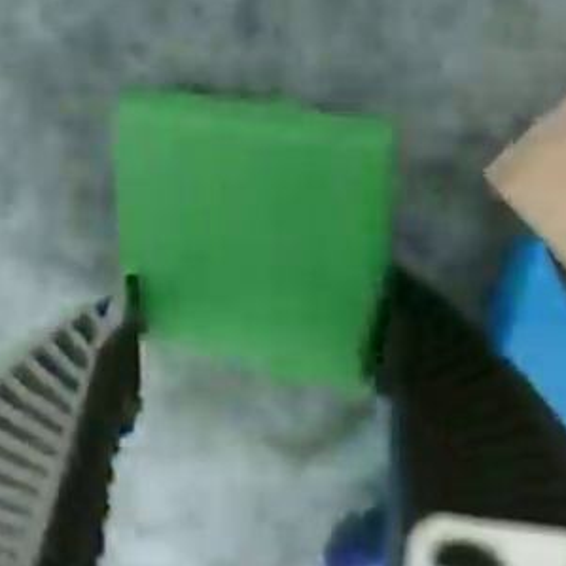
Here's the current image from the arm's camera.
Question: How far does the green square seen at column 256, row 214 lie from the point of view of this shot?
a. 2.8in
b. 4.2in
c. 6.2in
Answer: b. 4.2in

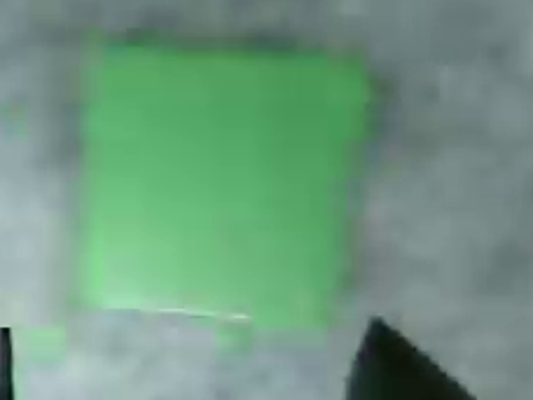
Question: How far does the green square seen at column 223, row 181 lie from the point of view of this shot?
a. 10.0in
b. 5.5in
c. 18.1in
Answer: b. 5.5in

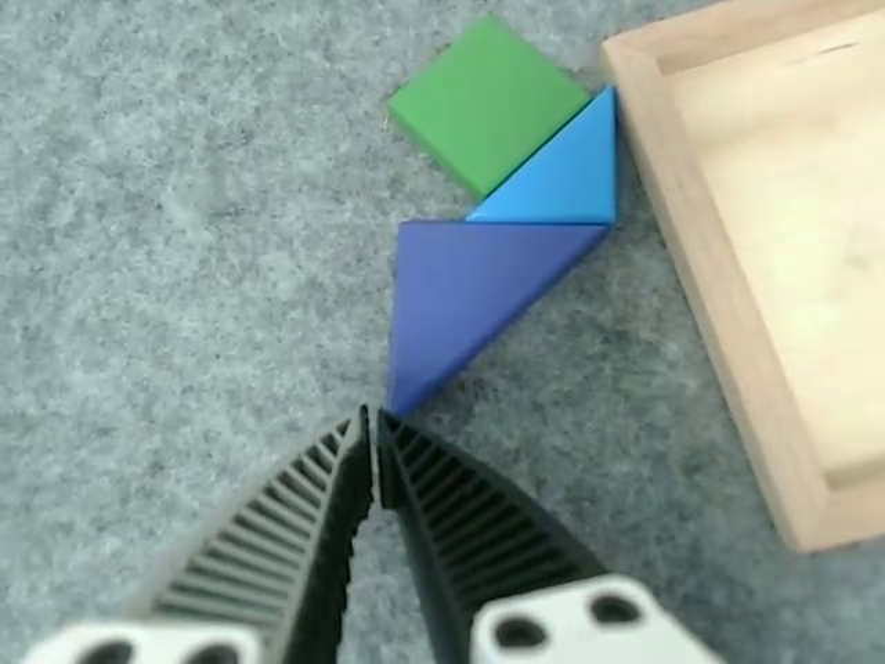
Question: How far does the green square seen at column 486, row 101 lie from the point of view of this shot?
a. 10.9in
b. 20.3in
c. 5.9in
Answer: c. 5.9in

